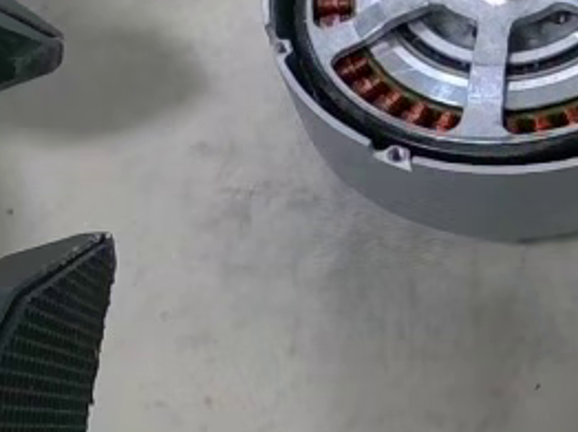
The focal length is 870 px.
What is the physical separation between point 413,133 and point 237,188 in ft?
0.149

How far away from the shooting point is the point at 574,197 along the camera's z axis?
0.478 feet

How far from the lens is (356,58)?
16.1cm

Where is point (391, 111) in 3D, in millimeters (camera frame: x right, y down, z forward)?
(18, -18, 153)

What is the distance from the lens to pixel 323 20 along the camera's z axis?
16.6 cm

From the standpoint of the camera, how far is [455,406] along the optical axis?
150 millimetres

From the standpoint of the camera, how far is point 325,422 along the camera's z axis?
0.154m

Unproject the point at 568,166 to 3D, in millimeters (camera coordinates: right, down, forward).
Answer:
(44, -8, 137)

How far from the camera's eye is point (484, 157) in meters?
0.145

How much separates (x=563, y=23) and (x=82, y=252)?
99 millimetres

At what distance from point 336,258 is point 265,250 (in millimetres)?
14

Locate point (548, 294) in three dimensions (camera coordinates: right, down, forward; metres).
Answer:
(0.046, 0.014, 0.155)

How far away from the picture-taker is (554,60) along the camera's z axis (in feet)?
0.491

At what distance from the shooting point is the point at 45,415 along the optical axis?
80 mm

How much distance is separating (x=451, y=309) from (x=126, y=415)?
0.062 meters

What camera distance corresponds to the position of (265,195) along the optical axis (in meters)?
0.177
